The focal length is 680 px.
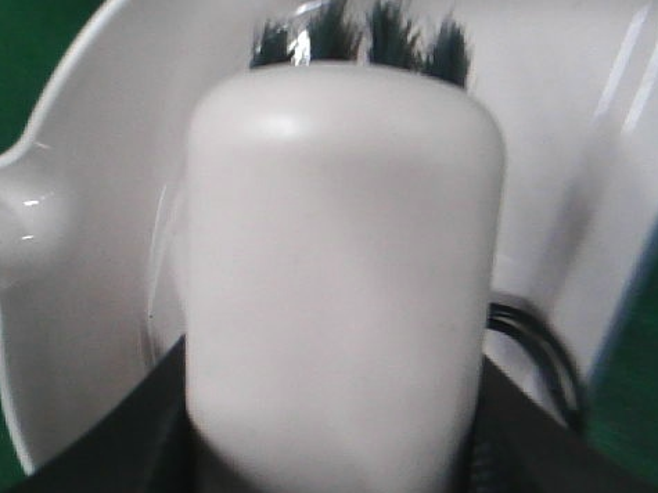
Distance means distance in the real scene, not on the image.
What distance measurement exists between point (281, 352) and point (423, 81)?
0.041 m

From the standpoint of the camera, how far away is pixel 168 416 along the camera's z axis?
9.7 cm

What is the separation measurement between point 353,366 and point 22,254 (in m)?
0.145

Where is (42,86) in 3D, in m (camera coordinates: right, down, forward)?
(-0.122, -0.068, 0.288)

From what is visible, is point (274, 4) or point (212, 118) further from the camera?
point (274, 4)

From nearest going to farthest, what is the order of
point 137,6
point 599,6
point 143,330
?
1. point 137,6
2. point 599,6
3. point 143,330

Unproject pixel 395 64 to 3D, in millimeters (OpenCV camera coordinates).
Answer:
(11, -31, 115)

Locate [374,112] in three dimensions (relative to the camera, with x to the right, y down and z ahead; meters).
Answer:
(0.006, -0.017, 0.086)

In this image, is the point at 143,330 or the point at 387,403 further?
the point at 143,330

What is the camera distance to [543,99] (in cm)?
21.7

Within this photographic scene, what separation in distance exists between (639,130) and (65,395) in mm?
196

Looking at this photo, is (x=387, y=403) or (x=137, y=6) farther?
(x=137, y=6)

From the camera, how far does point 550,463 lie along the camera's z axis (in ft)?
0.274

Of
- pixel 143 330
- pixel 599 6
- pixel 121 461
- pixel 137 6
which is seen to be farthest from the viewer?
pixel 143 330

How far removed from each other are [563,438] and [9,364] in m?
0.164

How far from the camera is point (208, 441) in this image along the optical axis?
10.3 cm

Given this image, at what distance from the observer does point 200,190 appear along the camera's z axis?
94mm

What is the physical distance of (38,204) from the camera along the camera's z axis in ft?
0.685

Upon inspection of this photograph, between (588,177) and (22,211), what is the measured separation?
17.5cm

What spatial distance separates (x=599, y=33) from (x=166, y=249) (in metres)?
0.157

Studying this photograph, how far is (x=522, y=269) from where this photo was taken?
0.228 metres

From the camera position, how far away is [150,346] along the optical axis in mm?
249

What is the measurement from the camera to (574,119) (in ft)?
0.706
